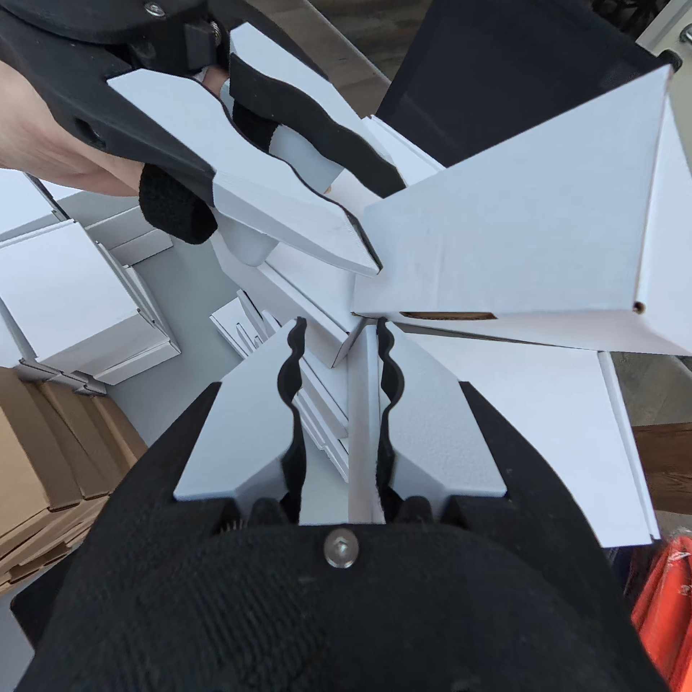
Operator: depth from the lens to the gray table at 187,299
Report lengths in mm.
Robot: 521 millimeters
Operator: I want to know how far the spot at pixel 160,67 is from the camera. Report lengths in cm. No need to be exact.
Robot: 11 centimeters
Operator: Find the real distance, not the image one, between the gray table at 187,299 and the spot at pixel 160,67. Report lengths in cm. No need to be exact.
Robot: 47 centimeters
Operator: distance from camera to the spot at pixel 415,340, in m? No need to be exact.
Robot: 0.14 meters
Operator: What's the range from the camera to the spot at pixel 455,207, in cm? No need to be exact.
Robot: 10 centimeters
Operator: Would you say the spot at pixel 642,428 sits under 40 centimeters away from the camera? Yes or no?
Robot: no
